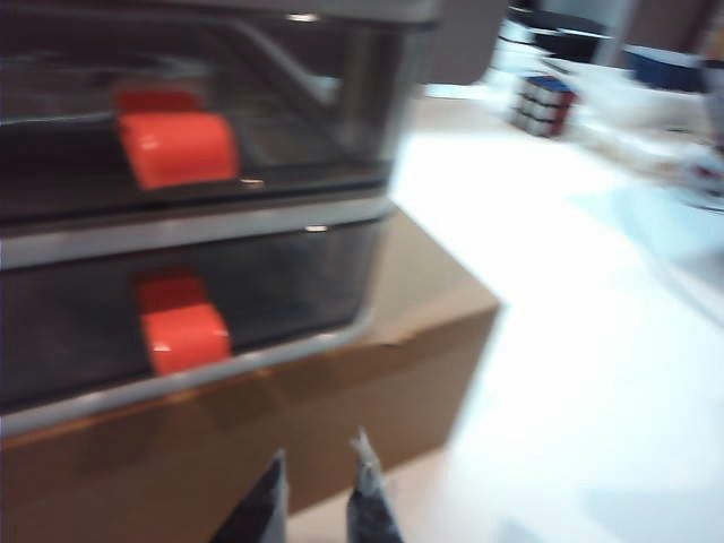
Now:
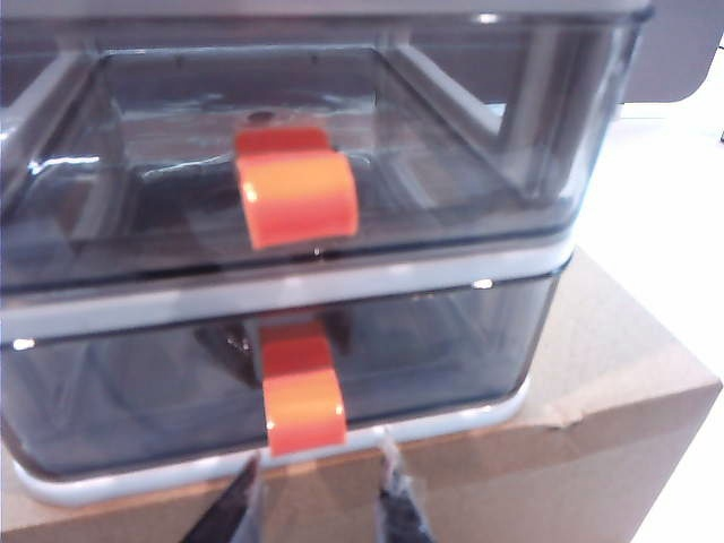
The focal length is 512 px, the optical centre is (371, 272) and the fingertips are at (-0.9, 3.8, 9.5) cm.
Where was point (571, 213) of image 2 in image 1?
[387, 171]
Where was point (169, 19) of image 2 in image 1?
out of view
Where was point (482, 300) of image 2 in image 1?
[327, 241]
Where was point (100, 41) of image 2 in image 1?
out of view
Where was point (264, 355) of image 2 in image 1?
[140, 295]
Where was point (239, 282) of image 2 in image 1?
[122, 224]
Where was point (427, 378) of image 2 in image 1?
[286, 310]
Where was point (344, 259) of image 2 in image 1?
[215, 205]
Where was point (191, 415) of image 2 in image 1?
[71, 356]
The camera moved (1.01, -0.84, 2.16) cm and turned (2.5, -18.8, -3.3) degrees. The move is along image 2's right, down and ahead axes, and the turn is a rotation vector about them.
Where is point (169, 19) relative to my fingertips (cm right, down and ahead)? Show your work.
Same point in image 1: out of view, so can't triangulate
Depth by eye ≈ 7.6 cm
Right of the camera = (x - centre x) · depth / focal length = (169 - 371) · 7.6 / 512 = -3.0 cm
Down from the camera = (y - centre y) · depth / focal length = (19 - 272) · 7.6 / 512 = -3.8 cm
From the fingertips = (right, down, depth) - fingertips = (-3.0, -3.8, 7.6) - (-0.9, 3.8, 9.5) = (-2.1, -7.6, -1.9) cm
Would the fingertips close on that exact spot? no
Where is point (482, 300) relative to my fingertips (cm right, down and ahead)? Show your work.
Same point in image 1: (327, 241)
Lens distortion: small
Without the rotation = (327, 241) rotated by (-2.5, 18.8, 3.3) degrees = (499, 265)
Disparity in y = 265 - 300 = -35 px
Pixels from centre = 265 - 272 = -7 px
Depth = (focal length · move down - pixels from centre · move ahead) / disparity = (512 · (-0.84) - (-7) · 2.16) / (-35) = (-430.08 - (-15.12)) / (-35) = -414.96 / (-35) = 11.9 cm
Right of the camera = (x - centre x) · depth / focal length = (482 - 371) · 11.9 / 512 = 2.6 cm
Down from the camera = (y - centre y) · depth / focal length = (300 - 272) · 11.9 / 512 = 0.7 cm
From the fingertips = (right, down, depth) - fingertips = (2.6, 0.7, 11.9) - (-0.9, 3.8, 9.5) = (3.5, -3.1, 2.4) cm
Would the fingertips close on that exact spot? no
